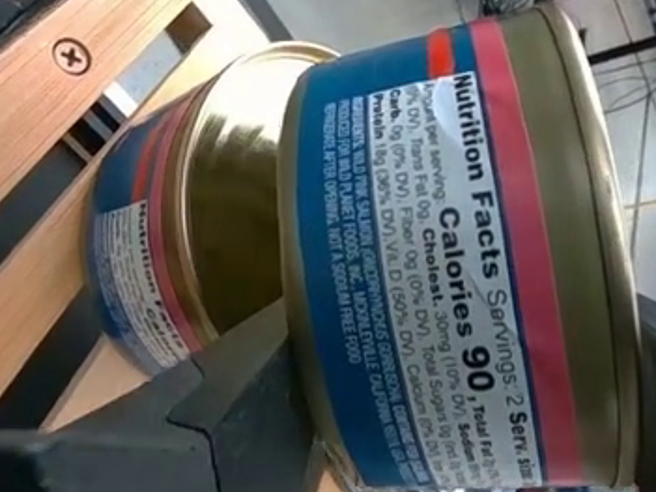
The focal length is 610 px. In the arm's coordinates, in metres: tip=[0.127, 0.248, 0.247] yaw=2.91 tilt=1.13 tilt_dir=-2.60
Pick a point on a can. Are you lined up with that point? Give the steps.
Can: at (447, 259)
Where the gripper would land if it went straight down: (173, 336)
Error right in the image ≈ -0.030 m, ignoring height (the point only appears right of the landing spot because of the viewpoint)
Error up in the image ≈ 0.001 m
Image right, in the arm's axes = (cos(yaw), sin(yaw)) = (cos(2.91), sin(2.91)) = (-0.973, 0.230)
Image up, in the arm's axes = (-sin(yaw), cos(yaw)) = (-0.230, -0.973)
Move = error right · image right + error up · image up = -0.030 · (-0.973, 0.230) + 0.001 · (-0.230, -0.973) = (0.029, -0.008) m
Target = tip + move = (0.127, 0.248) + (0.029, -0.008) = (0.156, 0.240) m
Length of the move = √(0.029² + (-0.008)²) = 0.030 m
Lined up (within 0.02 m)? 0.030 ≥ 0.02, so no
